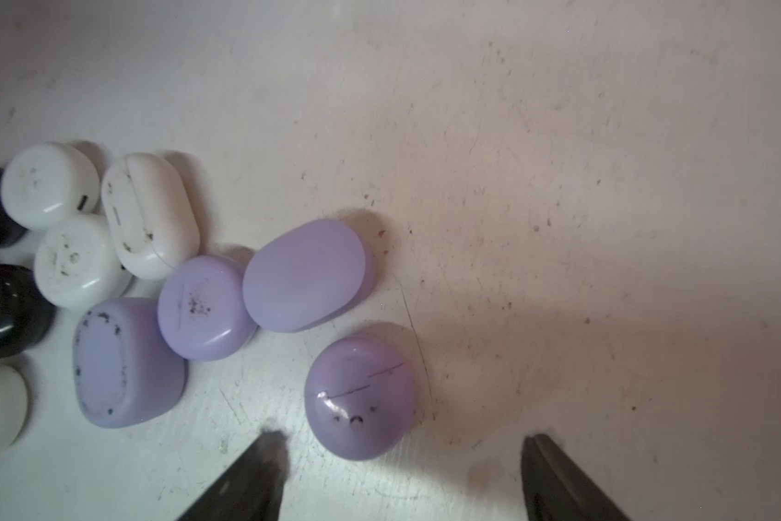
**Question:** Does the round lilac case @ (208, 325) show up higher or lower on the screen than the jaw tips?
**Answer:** Higher.

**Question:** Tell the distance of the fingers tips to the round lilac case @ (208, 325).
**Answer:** 110 mm.

